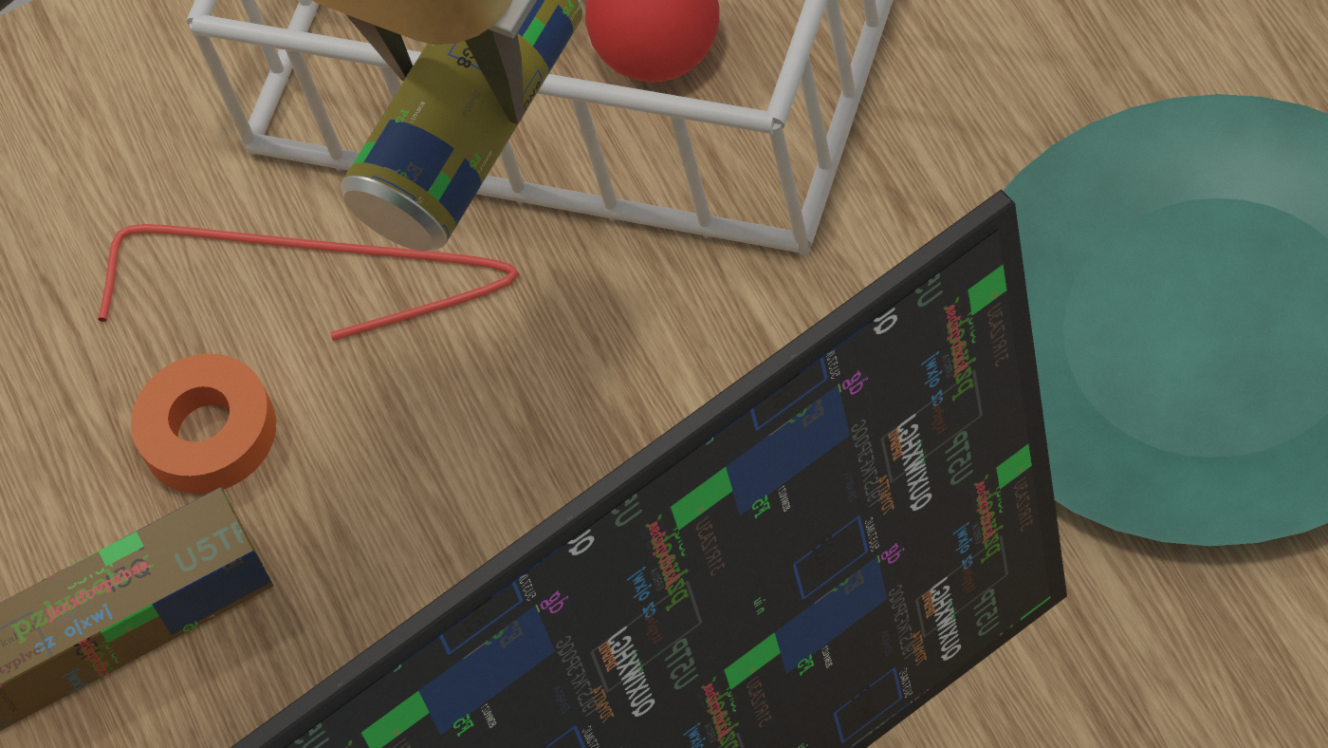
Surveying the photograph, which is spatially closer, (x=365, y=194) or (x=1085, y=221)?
(x=365, y=194)

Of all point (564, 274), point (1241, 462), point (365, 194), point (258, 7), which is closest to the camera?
point (365, 194)

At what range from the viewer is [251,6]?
73.59 inches

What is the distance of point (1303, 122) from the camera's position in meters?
1.80

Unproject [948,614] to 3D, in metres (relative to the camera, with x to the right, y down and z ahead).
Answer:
(0.119, 0.100, 1.501)

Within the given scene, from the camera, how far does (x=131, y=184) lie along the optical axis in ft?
6.28

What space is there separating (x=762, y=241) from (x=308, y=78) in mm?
245

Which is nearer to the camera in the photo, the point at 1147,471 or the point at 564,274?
the point at 1147,471

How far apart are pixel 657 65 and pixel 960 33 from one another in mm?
161

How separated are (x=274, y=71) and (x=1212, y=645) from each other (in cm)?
59.6

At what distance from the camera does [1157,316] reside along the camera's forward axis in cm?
177.1

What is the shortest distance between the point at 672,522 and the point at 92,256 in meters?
0.68

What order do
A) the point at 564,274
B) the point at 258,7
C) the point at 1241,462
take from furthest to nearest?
the point at 258,7 → the point at 564,274 → the point at 1241,462

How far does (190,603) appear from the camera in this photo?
69.01 inches

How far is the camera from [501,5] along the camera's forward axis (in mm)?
1478

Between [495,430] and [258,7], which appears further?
[258,7]

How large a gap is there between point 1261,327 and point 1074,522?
5.41 inches

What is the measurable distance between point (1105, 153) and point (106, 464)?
530mm

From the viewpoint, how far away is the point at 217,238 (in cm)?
188.5

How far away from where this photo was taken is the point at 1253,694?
166.7 cm

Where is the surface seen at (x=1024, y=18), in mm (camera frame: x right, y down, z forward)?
(188, -185, 1878)

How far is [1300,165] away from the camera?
1794 mm

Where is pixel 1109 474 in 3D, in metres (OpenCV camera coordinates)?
(0.213, 0.048, 1.724)
